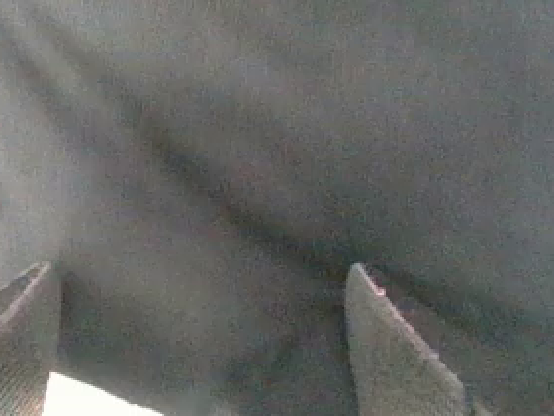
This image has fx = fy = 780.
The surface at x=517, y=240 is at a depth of 13 centimeters.
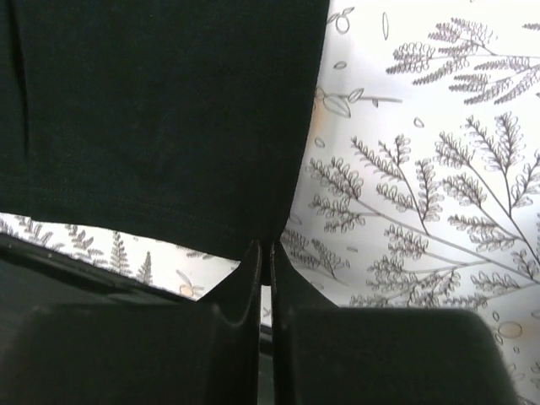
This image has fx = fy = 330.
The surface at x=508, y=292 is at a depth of 14 centimeters.
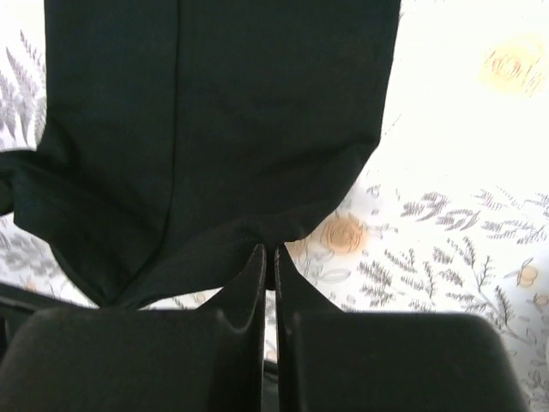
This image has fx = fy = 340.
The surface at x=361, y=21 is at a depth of 20 centimeters.
